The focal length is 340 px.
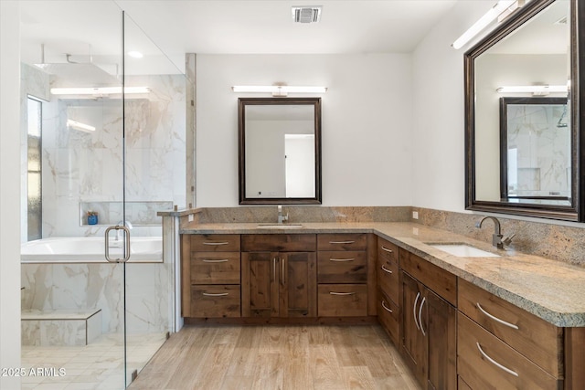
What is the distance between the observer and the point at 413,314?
2080mm

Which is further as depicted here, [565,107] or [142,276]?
[142,276]

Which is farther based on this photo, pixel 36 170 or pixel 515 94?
pixel 515 94

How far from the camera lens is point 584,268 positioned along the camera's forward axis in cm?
149

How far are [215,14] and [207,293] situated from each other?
2342mm

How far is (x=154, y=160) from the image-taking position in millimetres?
3096

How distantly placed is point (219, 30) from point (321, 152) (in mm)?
1476

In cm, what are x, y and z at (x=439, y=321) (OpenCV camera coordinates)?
(74, 64, 170)

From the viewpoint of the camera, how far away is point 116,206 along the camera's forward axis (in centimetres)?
210

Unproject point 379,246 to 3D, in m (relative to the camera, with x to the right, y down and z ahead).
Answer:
(0.74, 0.43, 2.86)

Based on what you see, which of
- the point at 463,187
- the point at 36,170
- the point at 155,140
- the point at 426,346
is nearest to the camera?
the point at 36,170

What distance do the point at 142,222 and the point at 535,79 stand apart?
2791mm

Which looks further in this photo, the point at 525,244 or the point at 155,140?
the point at 155,140

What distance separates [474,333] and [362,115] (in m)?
2.59

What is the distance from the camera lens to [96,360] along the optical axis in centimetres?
189

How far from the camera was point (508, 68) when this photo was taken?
1989 mm

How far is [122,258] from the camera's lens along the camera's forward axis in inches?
84.7

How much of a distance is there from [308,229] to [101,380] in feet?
5.84

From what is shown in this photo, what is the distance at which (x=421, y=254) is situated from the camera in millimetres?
1876

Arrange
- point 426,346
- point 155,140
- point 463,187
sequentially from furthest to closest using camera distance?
1. point 155,140
2. point 463,187
3. point 426,346

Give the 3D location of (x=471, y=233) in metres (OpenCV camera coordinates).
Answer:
(1.28, 0.27, 2.42)

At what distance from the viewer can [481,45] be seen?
225 centimetres

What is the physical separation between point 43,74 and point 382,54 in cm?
303
